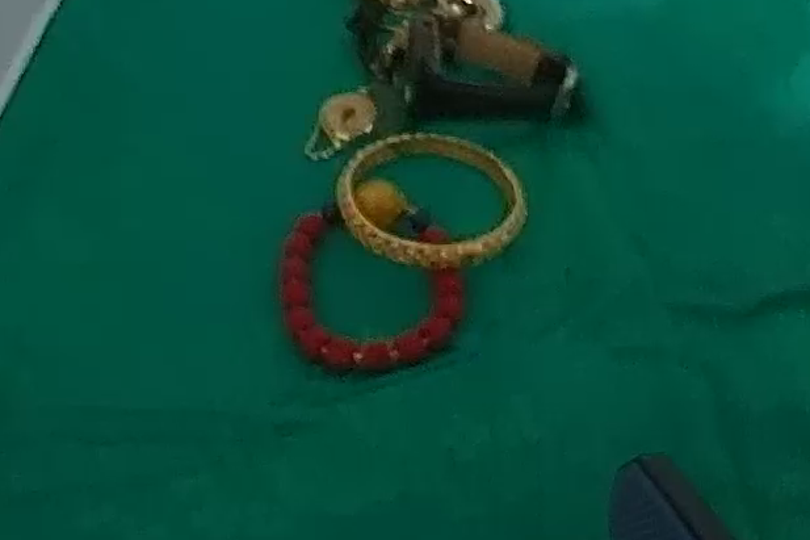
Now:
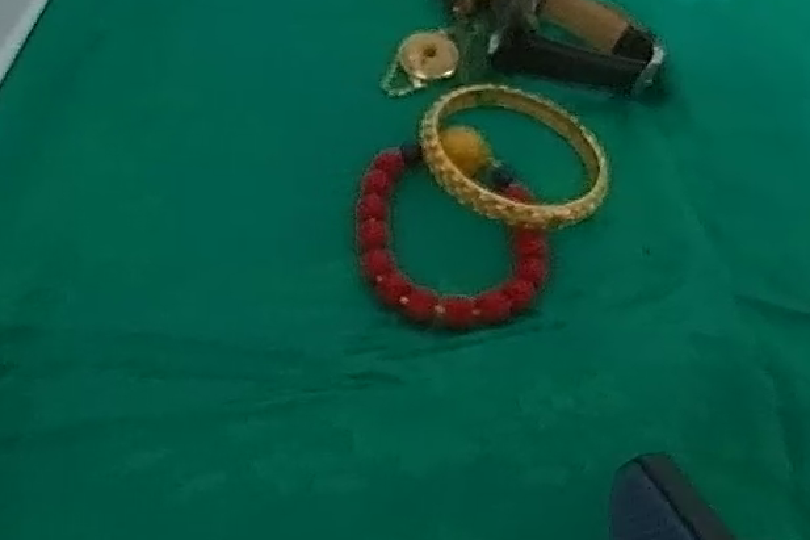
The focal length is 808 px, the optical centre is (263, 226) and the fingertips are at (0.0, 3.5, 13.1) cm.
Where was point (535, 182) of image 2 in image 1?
[451, 222]
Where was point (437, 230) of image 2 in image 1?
[356, 281]
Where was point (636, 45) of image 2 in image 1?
[552, 71]
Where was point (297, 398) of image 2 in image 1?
[228, 452]
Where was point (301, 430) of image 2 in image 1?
[232, 480]
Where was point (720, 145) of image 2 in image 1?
[647, 155]
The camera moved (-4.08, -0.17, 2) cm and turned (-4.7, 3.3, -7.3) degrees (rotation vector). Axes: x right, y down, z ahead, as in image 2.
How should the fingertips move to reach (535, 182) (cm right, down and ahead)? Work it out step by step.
Match in image 1: (451, 222)
Lens distortion: small
Without the rotation = (451, 222) rotated by (4.7, -3.3, 7.3) degrees = (406, 177)
Parallax in x = 406 - 535 = -129 px
Pixels from centre = 406 - 263 = 143 px
Depth = (focal length · move right - pixels from centre · move ahead) / parallax = (808 · (-4.08) - 143 · 2) / (-129) = (-3296.64 - 286) / (-129) = -3582.64 / (-129) = 27.8 cm
Right of the camera ≈ 9.8 cm
Down from the camera ≈ -1.6 cm
Offset = (right, down, depth) - fingertips = (9.8, -1.6, 27.8) - (0.0, 3.5, 13.1) = (9.8, -5.1, 14.7) cm
Would closing now pinch that exact spot? no
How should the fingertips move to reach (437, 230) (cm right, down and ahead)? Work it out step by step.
Match in image 1: (356, 281)
Lens distortion: small
Without the rotation = (356, 281) rotated by (4.7, -3.3, 7.3) degrees = (306, 223)
Parallax in x = 306 - 437 = -131 px
Pixels from centre = 306 - 263 = 43 px
Depth = (focal length · move right - pixels from centre · move ahead) / parallax = (808 · (-4.08) - 43 · 2) / (-131) = (-3296.64 - 86) / (-131) = -3382.64 / (-131) = 25.8 cm
Right of the camera = (x - centre x) · depth / focal length = (437 - 263) · 25.8 / 808 = 5.6 cm
Down from the camera = (y - centre y) · depth / focal length = (230 - 226) · 25.8 / 808 = 0.1 cm
Offset = (right, down, depth) - fingertips = (5.6, 0.1, 25.8) - (0.0, 3.5, 13.1) = (5.6, -3.4, 12.7) cm
Would closing now pinch that exact spot? no
